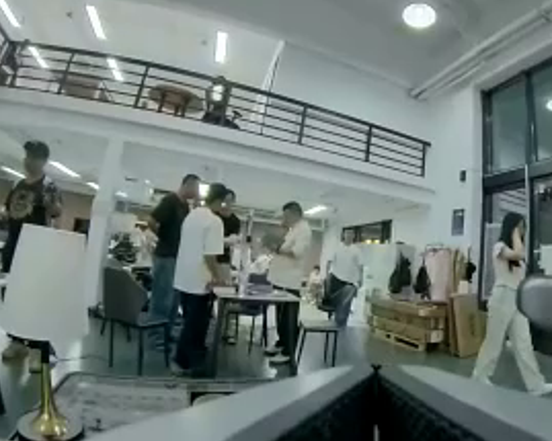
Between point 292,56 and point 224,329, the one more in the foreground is point 224,329.
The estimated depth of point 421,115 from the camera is 18.3 ft.
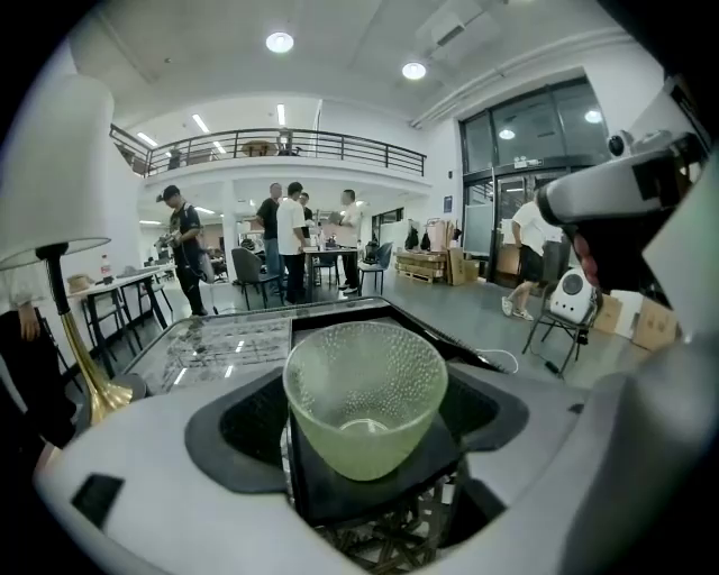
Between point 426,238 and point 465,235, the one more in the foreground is point 465,235.
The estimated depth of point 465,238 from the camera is 13.1 ft.
